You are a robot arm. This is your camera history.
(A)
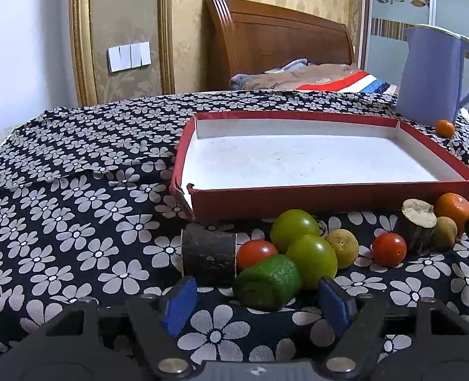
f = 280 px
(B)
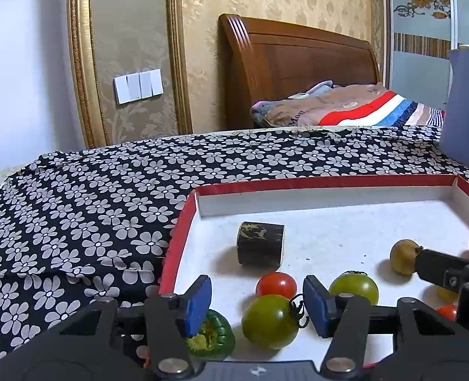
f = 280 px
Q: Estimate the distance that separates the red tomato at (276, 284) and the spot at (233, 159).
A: Approximately 287mm
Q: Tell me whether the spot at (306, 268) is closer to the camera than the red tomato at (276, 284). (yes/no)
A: No
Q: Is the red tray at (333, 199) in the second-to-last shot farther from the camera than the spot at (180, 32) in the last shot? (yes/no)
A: No
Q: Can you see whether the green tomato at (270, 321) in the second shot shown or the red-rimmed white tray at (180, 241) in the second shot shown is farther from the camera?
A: The red-rimmed white tray
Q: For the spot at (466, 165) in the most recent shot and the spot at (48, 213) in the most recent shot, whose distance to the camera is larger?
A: The spot at (466, 165) in the most recent shot
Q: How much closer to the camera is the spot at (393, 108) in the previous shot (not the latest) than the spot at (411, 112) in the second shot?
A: 968mm
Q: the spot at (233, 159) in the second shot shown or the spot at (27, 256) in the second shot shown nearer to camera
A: The spot at (27, 256) in the second shot shown
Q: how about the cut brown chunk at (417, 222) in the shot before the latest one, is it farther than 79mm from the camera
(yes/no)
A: Yes
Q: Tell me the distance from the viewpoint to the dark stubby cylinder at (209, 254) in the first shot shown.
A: Approximately 167mm
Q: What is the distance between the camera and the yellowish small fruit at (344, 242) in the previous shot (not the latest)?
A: Approximately 183mm
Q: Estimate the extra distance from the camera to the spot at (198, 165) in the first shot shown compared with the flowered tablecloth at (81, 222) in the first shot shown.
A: Approximately 74mm
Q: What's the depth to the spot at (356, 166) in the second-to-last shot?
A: Approximately 312mm
